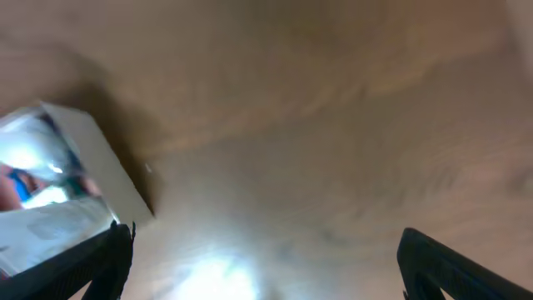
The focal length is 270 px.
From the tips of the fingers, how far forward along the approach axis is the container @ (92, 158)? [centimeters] Close to 23.1 centimeters.
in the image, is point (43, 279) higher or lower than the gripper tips In the image, point (43, 279) appears lower than the gripper tips.
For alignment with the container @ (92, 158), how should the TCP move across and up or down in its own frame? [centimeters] You'd move 22.0 centimeters left and 8.2 centimeters down.
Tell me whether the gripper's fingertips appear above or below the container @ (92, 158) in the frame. The gripper's fingertips appear below the container @ (92, 158) in the frame.
